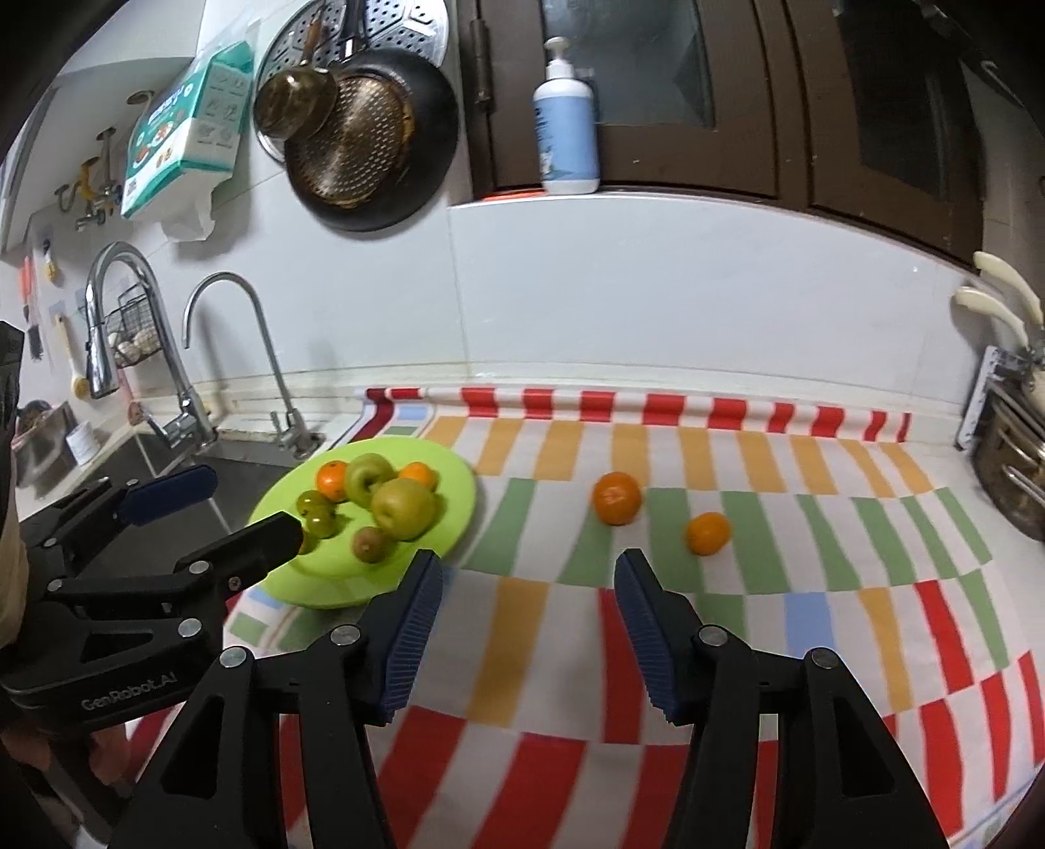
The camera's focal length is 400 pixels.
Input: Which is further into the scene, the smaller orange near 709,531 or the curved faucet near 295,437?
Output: the curved faucet
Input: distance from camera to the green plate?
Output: 27.4 cm
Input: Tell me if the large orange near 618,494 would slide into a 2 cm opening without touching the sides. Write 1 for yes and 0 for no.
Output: 0
